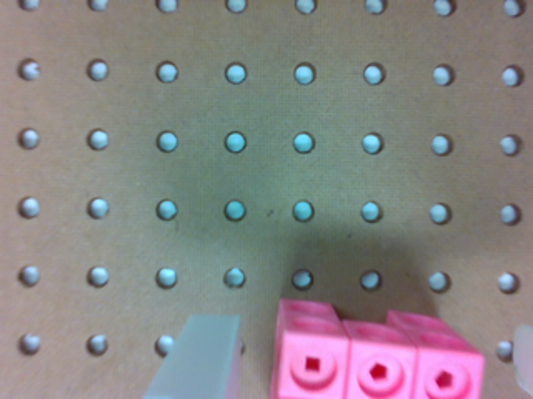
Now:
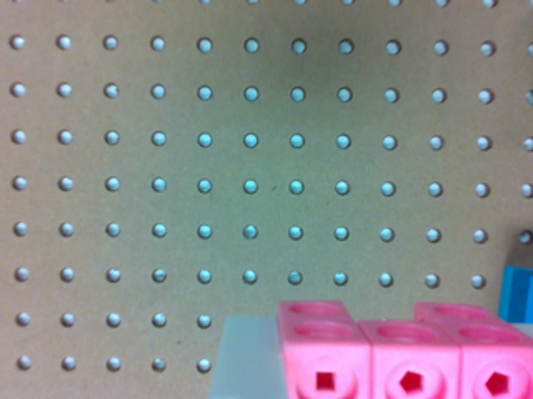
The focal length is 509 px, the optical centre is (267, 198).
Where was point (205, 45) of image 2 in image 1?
out of view
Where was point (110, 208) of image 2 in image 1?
[26, 244]
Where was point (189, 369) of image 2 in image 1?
out of view
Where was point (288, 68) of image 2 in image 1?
[291, 34]
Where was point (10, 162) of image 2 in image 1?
out of view
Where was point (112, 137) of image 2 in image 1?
[27, 137]
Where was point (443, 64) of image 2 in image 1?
[523, 26]
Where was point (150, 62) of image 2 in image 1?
[83, 24]
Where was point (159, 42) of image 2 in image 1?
out of view
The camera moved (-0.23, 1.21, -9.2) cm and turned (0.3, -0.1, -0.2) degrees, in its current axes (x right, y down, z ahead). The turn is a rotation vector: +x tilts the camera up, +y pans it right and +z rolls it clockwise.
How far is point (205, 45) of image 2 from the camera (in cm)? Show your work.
Match in image 1: out of view, so can't triangulate
Depth by eye ≈ 27.8 cm
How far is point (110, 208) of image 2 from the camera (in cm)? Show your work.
Match in image 1: (26, 244)
Lens distortion: small
With the camera's turn undone = (26, 244) rotated by (-0.3, 0.1, 0.2) degrees = (27, 246)
Shift in x = 27 - 110 = -83 px
Pixels from centre = 27 - 267 = -240 px
Depth = (focal length × move right - pixels from centre × move ahead) / shift = (509 × (-0.23) - (-240) × (-9.2)) / (-83) = (-117.07 - 2208) / (-83) = -2325.07 / (-83) = 28.0 cm
